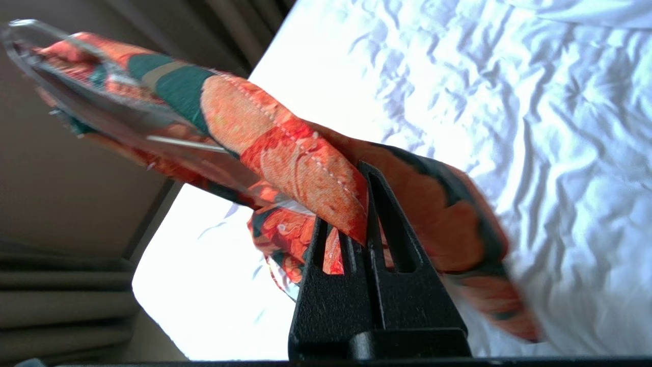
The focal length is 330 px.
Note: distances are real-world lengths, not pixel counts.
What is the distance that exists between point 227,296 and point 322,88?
553 mm

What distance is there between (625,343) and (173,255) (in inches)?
36.13

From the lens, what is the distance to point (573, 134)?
0.605m

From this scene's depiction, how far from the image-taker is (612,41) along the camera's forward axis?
63.7cm

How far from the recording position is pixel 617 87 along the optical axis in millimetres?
606

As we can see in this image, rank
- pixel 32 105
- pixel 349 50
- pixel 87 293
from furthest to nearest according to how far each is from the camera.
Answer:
pixel 87 293 > pixel 32 105 > pixel 349 50

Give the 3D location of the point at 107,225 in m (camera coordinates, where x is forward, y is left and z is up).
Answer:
(1.492, 1.002, -0.181)

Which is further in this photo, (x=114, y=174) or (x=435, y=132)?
(x=114, y=174)

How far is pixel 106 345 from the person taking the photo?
1.479 m

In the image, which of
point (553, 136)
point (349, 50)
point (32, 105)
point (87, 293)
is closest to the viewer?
point (553, 136)

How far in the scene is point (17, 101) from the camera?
109.8 centimetres

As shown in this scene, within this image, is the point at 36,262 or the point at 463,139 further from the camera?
the point at 36,262

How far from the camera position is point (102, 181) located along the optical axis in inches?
56.36

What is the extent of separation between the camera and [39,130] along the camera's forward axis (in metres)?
1.176

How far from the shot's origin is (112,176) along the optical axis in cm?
147.6

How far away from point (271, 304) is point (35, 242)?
1115mm

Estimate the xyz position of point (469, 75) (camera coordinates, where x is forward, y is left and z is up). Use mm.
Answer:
(717, -314, 242)

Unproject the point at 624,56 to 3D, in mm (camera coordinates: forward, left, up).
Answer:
(621, -571, 248)

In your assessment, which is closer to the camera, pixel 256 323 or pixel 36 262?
pixel 256 323

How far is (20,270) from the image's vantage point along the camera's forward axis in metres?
1.179

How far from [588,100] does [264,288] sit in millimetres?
753

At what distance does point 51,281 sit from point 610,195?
1749 millimetres

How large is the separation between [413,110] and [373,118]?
0.092 meters
